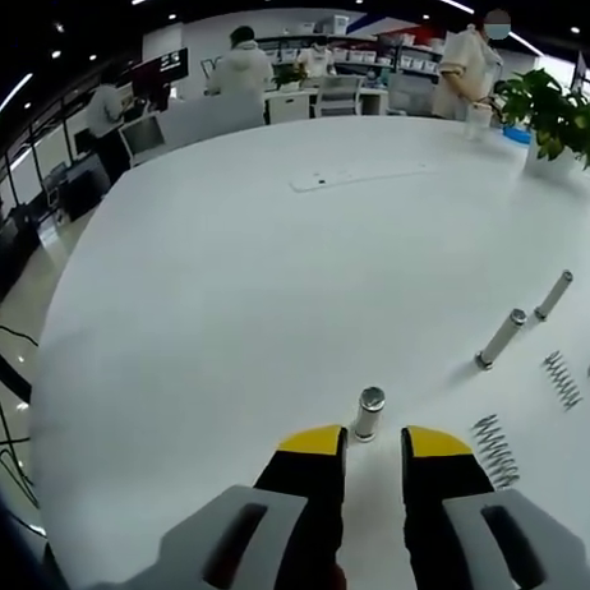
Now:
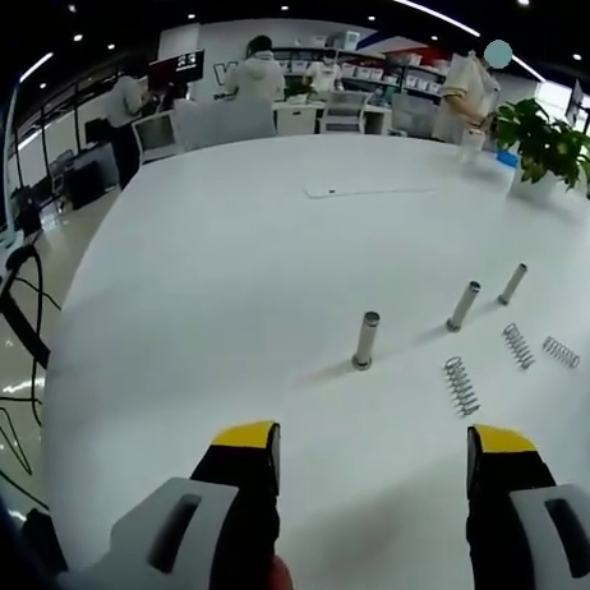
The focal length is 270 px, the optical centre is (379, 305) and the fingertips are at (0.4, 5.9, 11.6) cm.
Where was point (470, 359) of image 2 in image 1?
[507, 404]
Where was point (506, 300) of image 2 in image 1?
[544, 314]
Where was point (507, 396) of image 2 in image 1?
[550, 447]
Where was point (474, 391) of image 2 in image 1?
[512, 457]
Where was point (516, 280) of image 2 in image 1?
[559, 291]
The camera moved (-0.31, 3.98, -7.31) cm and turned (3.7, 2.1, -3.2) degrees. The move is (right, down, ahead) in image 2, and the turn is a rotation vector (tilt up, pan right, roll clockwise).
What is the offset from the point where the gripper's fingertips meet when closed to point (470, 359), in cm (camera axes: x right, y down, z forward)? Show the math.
In image 1: (507, 404)
Lens distortion: too large to triangulate
Estimated depth ≈ 25.0 cm
Right of the camera ≈ 8.9 cm
Down from the camera ≈ 5.3 cm
Offset = (right, down, depth) - fingertips = (8.9, 5.3, 25.0) - (0.4, 5.9, 11.6) = (8.5, -0.6, 13.4) cm
Between the fingers? no
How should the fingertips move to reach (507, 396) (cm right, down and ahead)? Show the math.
In image 1: (550, 447)
Lens distortion: too large to triangulate
Estimated depth ≈ 22.4 cm
Right of the camera ≈ 12.1 cm
Down from the camera ≈ 8.6 cm
Offset = (right, down, depth) - fingertips = (12.1, 8.6, 22.4) - (0.4, 5.9, 11.6) = (11.7, 2.7, 10.8) cm
Between the fingers? no
